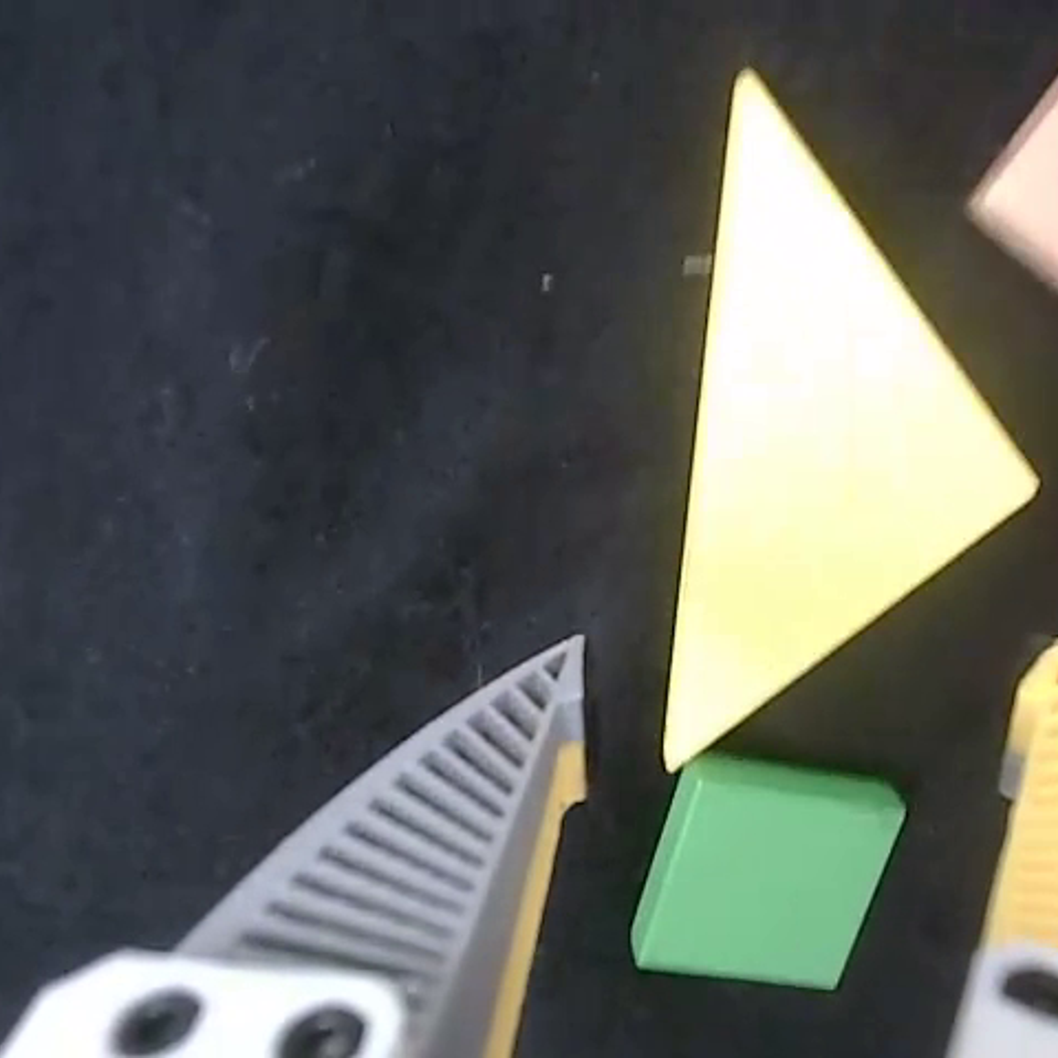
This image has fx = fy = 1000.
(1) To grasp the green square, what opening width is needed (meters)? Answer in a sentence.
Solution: A grasp on the green square requires a jaw opening of about 0.034 m.
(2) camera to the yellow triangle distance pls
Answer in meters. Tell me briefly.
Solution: The camera depth at the yellow triangle is 0.135 m.
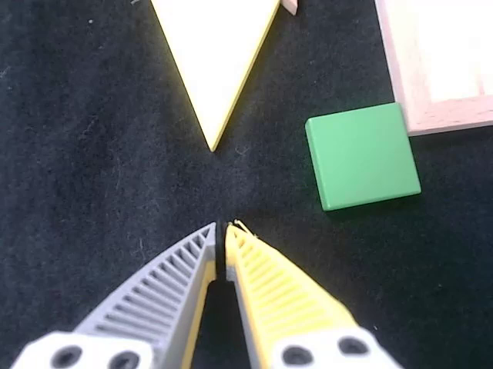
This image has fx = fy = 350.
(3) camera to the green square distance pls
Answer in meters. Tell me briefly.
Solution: The camera depth at the green square is 0.126 m.
